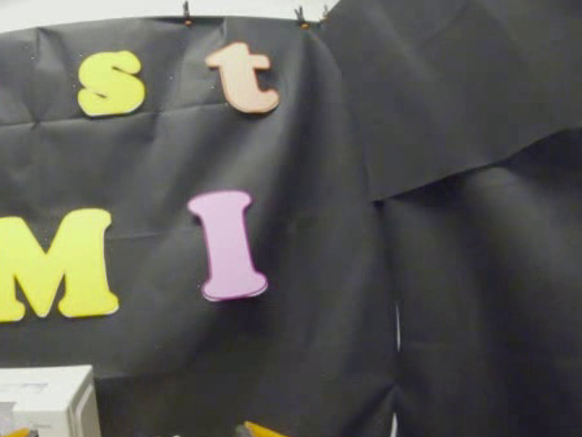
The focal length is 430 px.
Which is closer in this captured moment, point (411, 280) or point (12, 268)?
point (12, 268)

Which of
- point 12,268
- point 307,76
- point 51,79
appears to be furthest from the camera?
point 307,76

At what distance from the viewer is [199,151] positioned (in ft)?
3.60

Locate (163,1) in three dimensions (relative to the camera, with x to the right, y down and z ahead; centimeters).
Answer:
(-37.6, -93.5, 132.6)

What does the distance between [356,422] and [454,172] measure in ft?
2.50

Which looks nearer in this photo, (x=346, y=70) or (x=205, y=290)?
(x=205, y=290)

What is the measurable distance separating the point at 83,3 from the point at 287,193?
1120 millimetres

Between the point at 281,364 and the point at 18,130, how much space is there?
1.02 meters

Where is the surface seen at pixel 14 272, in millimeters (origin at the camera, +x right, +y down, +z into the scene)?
(-671, 144, 848)

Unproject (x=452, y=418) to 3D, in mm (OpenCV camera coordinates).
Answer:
(456, 504, 870)

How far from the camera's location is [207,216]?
41.54 inches

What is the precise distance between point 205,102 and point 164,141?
7.46 inches

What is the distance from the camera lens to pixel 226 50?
1.23 meters

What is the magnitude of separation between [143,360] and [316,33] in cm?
129.6

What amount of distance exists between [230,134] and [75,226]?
51.4 cm

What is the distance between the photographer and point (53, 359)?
2.692 feet

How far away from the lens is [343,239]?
1.15 meters

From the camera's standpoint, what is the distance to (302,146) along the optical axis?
118.7 cm

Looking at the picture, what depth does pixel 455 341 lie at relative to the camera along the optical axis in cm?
92.3

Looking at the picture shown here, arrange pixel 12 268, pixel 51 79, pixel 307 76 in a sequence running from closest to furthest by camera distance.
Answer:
pixel 12 268 < pixel 51 79 < pixel 307 76

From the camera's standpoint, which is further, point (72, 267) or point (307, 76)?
point (307, 76)

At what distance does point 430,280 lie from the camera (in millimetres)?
1021

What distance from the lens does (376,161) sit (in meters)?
1.19
